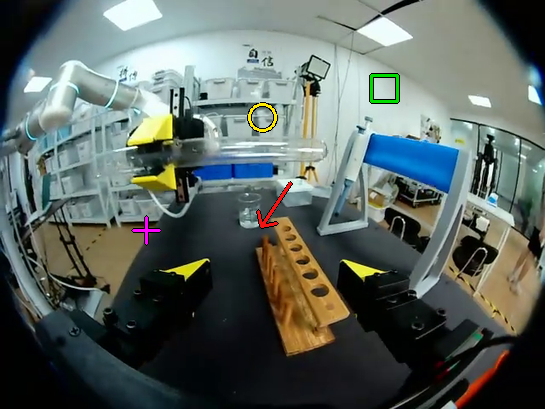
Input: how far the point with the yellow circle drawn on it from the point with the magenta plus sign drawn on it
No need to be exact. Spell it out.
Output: One hundred eighty-three centimetres.
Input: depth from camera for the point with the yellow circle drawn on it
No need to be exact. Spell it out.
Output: One hundred sixty-seven centimetres.
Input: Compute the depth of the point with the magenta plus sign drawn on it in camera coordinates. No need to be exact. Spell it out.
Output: One hundred seventy centimetres.
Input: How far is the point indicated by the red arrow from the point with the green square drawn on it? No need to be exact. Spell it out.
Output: Three hundred fifty-one centimetres.
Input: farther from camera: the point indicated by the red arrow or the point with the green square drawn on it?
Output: The point with the green square drawn on it.
